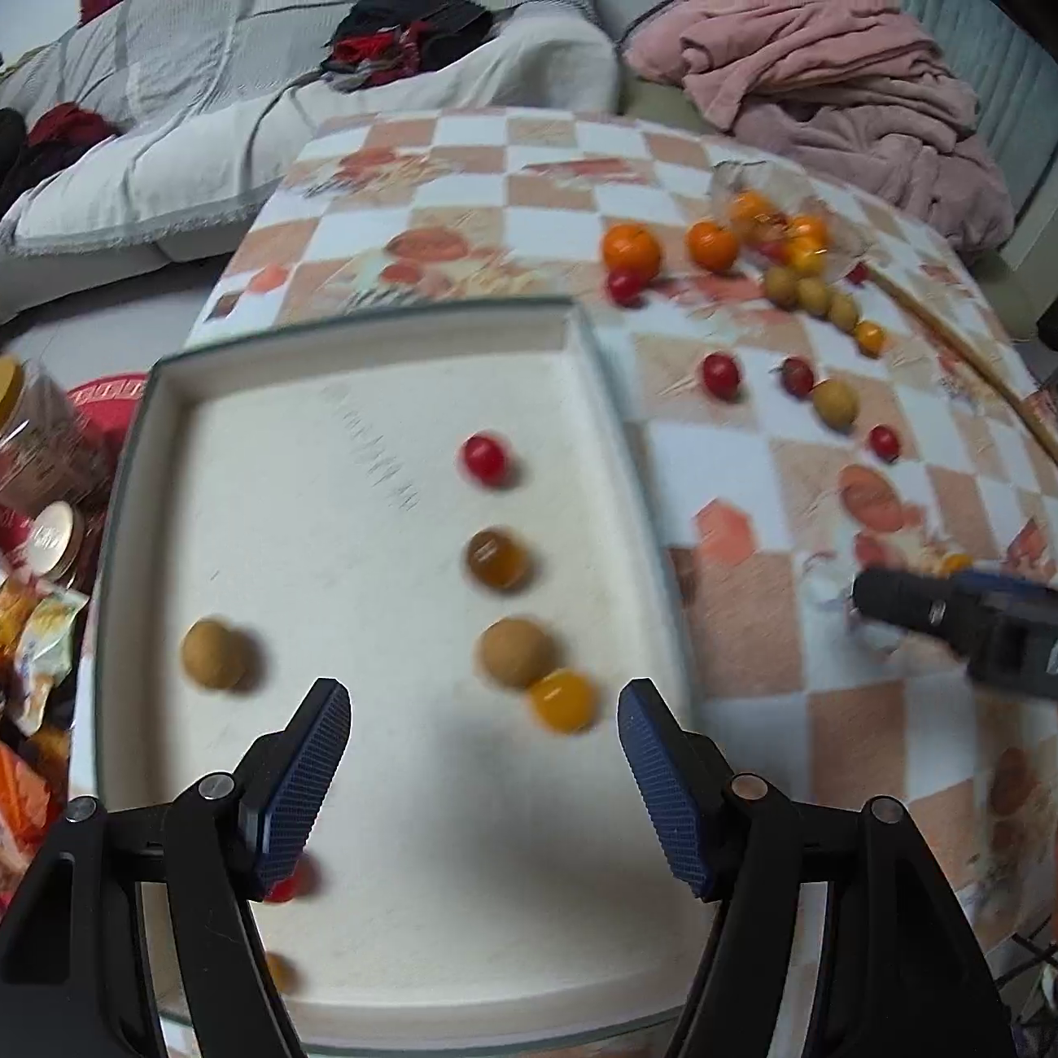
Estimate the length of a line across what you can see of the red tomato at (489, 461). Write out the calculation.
Actual span ≈ 2.2 cm
Edges: (464, 441), (509, 477)
Span in the image = √((509 - 464)² + (477 - 441)²) = 58 px
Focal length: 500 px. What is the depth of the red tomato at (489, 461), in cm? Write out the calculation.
Distance = focal length · actual span / span in the image = 500 · 2.2 / 58 = 19.0 cm
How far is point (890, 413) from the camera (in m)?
0.230
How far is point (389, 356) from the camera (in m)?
0.225
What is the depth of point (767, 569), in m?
0.194
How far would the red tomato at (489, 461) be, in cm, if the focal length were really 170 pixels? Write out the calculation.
Distance = focal length · actual span / span in the image = 170 · 2.2 / 58 = 6.4 cm
